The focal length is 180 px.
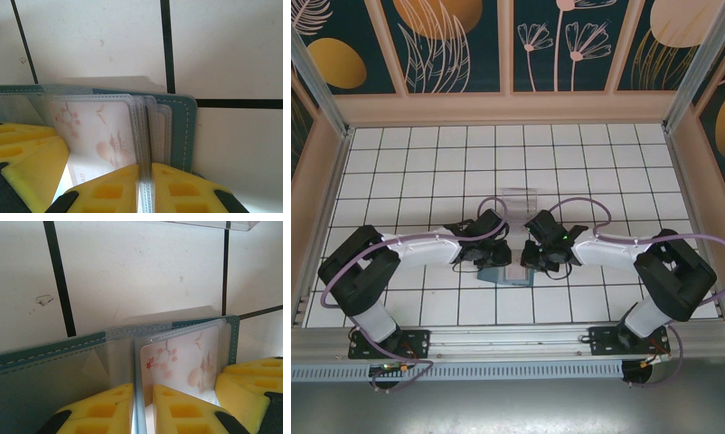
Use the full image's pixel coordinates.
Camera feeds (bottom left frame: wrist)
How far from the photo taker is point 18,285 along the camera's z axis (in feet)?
0.231

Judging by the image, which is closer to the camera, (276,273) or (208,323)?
(208,323)

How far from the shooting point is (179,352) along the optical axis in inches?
3.88

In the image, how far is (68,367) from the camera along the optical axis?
3.05 inches

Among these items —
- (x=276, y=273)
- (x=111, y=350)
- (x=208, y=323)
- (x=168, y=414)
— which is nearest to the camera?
(x=168, y=414)

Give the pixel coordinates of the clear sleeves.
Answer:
(119, 363)

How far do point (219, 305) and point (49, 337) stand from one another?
105mm

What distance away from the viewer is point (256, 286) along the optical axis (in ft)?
0.429

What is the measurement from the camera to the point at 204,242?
10.3 cm

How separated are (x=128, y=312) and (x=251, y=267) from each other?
3.83 inches

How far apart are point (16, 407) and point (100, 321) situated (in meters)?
0.049

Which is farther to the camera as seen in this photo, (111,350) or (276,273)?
(276,273)

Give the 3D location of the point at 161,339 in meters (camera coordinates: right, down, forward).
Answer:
(0.011, 0.006, 0.091)

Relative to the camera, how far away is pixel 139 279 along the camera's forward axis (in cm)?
9.1

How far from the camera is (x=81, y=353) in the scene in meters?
0.079

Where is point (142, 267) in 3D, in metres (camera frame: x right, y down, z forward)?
(0.001, -0.032, 0.090)

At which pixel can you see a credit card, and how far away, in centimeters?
(185, 363), 10.2 centimeters

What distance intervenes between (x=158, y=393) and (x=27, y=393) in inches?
2.14

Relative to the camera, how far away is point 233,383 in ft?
0.330
